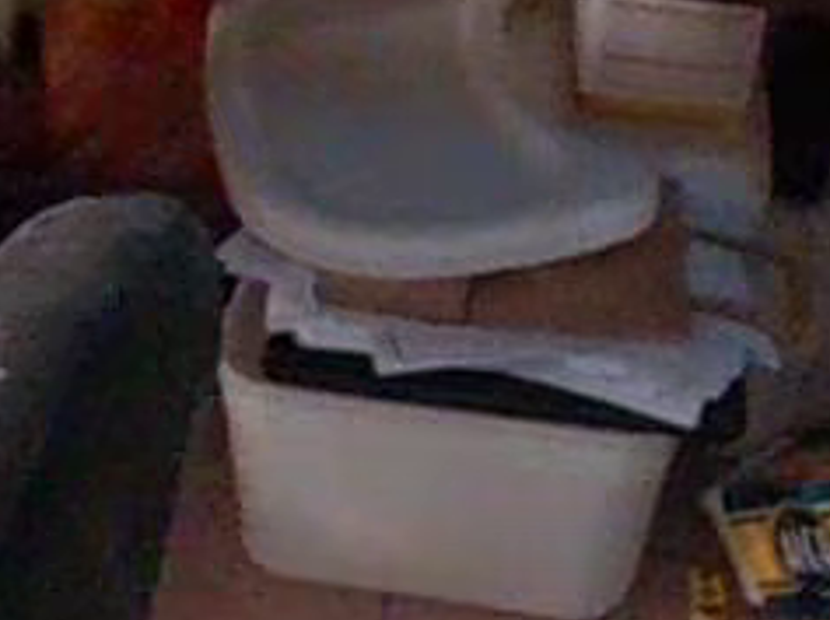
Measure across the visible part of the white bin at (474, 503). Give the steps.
Physical span ≈ 29.4 cm
Edges: (228, 417), (634, 560)
Span in the image = √((634 − 228)² + (560 − 417)²) = 430 px
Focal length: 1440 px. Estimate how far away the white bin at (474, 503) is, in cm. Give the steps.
Distance = focal length × physical span ÷ span in the image = 1440 × 29.4 ÷ 430 = 98.5 cm
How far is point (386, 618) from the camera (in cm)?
102.2
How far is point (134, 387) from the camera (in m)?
0.08
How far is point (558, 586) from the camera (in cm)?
100.5
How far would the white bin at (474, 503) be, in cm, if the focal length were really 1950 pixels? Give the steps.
Distance = focal length × physical span ÷ span in the image = 1950 × 29.4 ÷ 430 = 133.3 cm
